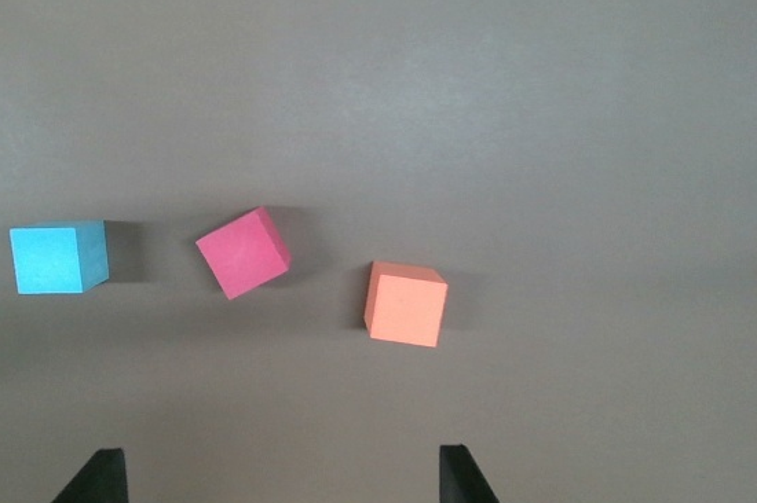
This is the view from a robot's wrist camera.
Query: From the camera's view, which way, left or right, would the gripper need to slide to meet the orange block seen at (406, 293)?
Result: right
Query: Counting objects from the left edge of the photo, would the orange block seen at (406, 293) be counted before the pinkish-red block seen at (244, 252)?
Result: no
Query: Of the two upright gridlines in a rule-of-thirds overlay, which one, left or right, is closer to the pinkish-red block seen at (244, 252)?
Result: left
